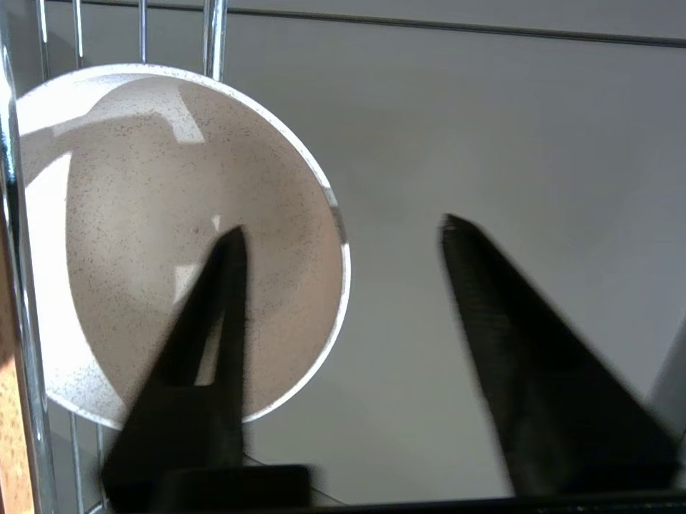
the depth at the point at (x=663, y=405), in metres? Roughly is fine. 0.23 metres
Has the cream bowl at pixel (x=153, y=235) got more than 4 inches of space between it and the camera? yes
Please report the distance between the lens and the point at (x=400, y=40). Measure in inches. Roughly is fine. 9 inches
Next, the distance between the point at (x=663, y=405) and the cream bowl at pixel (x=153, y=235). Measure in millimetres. 251 millimetres
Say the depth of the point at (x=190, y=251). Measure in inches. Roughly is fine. 7 inches
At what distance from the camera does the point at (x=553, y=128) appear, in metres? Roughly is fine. 0.22 metres
